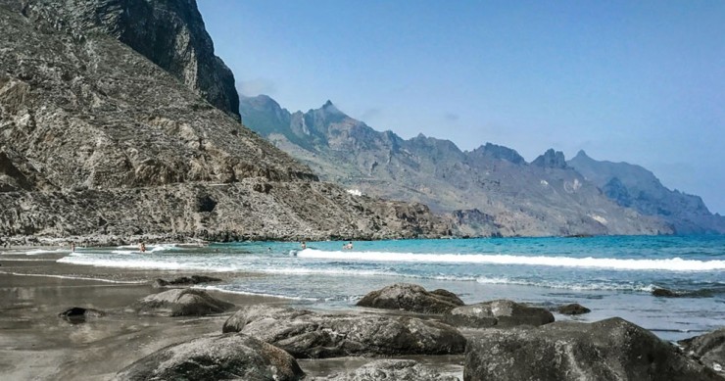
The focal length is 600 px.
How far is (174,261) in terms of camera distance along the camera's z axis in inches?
1629

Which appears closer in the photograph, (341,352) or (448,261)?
(341,352)

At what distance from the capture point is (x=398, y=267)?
117 ft

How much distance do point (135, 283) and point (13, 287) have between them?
422 cm

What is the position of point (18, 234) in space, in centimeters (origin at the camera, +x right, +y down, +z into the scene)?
(-4363, 559, 7631)

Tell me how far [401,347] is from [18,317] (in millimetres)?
9349

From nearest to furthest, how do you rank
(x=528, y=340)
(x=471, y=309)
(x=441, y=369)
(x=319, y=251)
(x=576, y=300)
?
(x=528, y=340) < (x=441, y=369) < (x=471, y=309) < (x=576, y=300) < (x=319, y=251)

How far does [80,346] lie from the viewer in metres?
10.2

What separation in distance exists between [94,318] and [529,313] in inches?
383

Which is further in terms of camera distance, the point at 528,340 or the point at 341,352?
the point at 341,352

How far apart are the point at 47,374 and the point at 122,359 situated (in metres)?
1.19

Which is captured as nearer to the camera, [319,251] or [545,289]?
[545,289]

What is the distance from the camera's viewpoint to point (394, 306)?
1570 centimetres

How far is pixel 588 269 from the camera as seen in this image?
33125 millimetres

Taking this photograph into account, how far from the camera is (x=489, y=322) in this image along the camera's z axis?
12.7 m

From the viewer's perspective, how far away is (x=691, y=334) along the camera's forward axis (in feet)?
39.7

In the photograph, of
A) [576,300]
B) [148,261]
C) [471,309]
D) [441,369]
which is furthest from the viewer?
[148,261]

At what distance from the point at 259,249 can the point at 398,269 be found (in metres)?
37.6

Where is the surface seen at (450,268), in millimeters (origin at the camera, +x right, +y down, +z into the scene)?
(5000, 4469, 34344)

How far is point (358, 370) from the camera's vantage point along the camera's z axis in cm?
712

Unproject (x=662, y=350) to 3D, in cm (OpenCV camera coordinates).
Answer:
(351, 186, 703)

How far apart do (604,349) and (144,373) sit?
5.26 m

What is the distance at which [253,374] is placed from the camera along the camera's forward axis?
7180 millimetres
